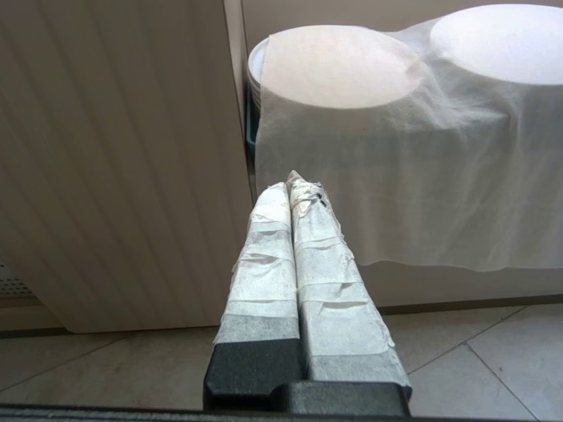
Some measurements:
**Question:** How much farther than the surface at 134,68 is the surface at 474,351 from the camera? (Unit: metres) Round it.
**Answer:** about 0.32 meters

**Question:** How far are the closed door at 75,152 and the surface at 183,112 from each other? (Unit: metres) Round it.
**Answer:** about 0.14 meters

**Question:** Who's farther from the camera here, the closed door at 75,152 or the surface at 50,346?
**Answer:** the surface at 50,346

**Question:** Camera-to-surface at 238,144 range? (Unit: metres) Round it.
**Answer:** about 0.42 meters

**Question:** Estimate how far from the lens the surface at 87,252 is. (Unit: metres) Round it.
**Answer:** about 0.55 meters

